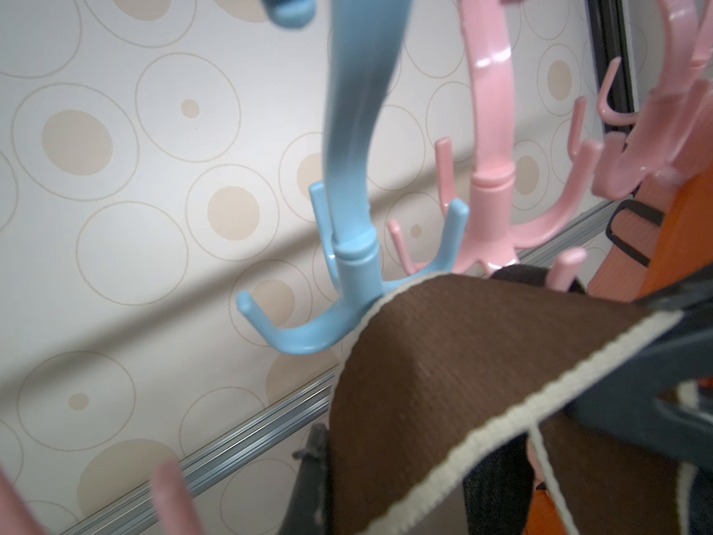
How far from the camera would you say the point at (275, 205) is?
35 centimeters
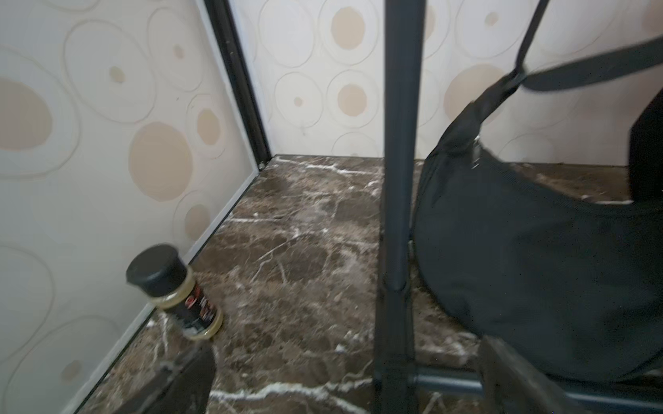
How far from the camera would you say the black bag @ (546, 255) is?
25 centimeters
